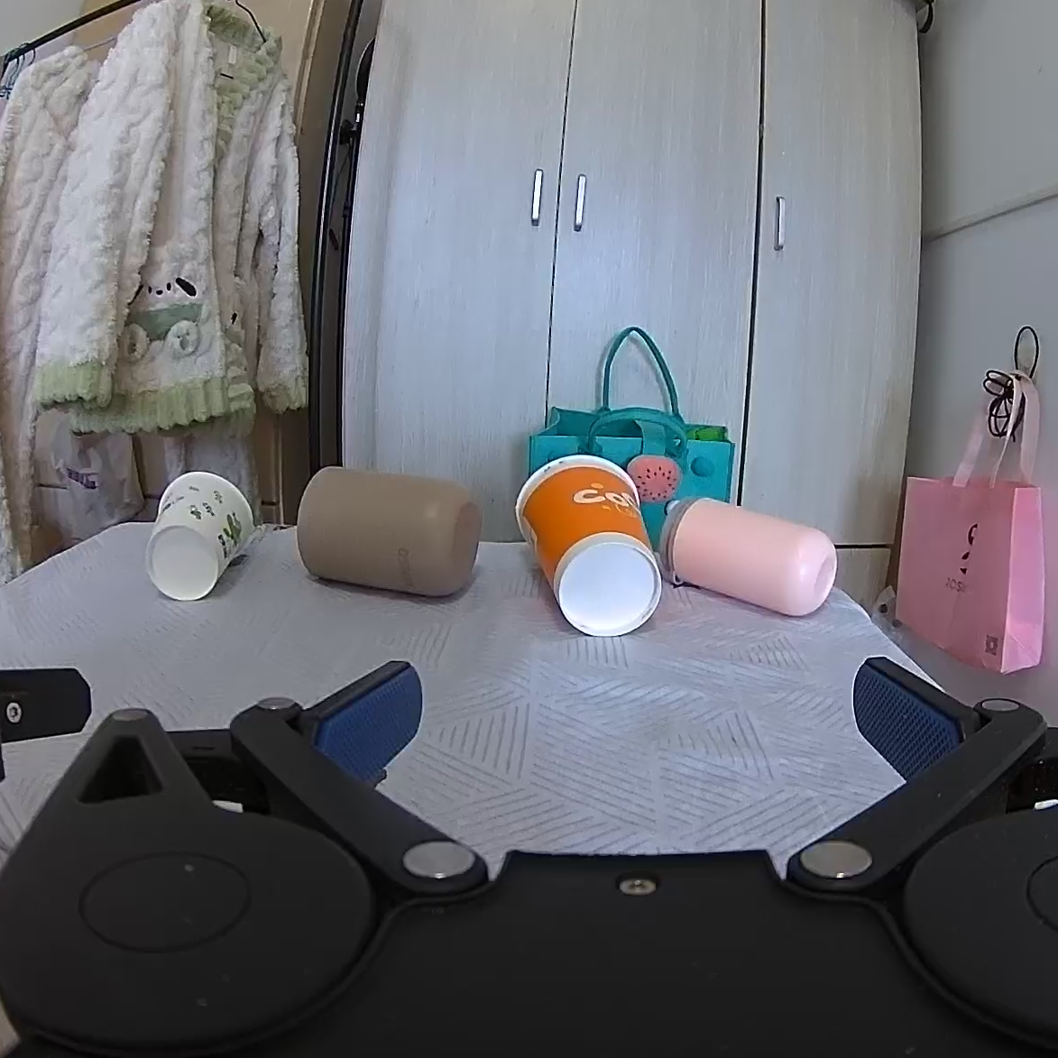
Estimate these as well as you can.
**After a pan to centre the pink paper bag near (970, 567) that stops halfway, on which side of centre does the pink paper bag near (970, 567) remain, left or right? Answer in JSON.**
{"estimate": "right"}

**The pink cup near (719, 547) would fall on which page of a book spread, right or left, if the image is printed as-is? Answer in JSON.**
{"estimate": "right"}

